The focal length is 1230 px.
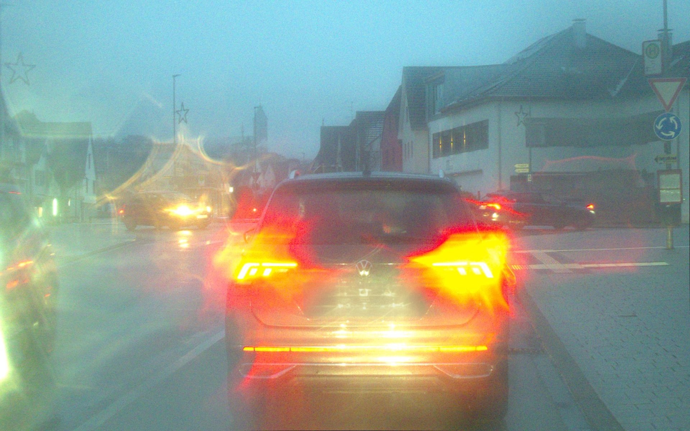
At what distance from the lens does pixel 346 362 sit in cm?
712

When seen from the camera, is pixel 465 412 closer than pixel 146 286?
Yes

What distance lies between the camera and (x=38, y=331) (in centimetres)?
1107

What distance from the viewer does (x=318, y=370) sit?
7148 millimetres

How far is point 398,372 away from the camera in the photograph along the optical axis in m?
7.10

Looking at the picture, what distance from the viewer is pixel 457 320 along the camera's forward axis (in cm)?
716

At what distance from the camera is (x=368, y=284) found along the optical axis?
723 centimetres

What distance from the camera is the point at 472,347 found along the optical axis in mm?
7165

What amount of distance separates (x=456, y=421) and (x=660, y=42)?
2095 centimetres

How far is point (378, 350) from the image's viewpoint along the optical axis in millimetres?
7099

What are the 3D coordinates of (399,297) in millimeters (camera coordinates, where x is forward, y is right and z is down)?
(7229, 332, 503)

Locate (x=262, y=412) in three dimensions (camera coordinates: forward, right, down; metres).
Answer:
(7.26, -0.48, 1.18)

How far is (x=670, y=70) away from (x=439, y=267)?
67.5 feet

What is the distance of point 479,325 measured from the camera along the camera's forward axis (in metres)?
7.17

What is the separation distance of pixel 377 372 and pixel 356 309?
38cm

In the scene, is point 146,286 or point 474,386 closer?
point 474,386

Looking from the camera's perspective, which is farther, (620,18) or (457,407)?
(620,18)

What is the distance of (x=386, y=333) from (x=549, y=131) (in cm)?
6707

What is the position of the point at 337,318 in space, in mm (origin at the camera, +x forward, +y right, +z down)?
(7239, -30, 628)

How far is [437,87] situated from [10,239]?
3875 millimetres

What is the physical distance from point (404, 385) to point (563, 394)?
8.28ft

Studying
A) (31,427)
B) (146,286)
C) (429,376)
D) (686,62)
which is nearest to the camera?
(429,376)

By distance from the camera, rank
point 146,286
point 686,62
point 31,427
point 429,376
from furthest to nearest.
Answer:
point 686,62
point 146,286
point 31,427
point 429,376
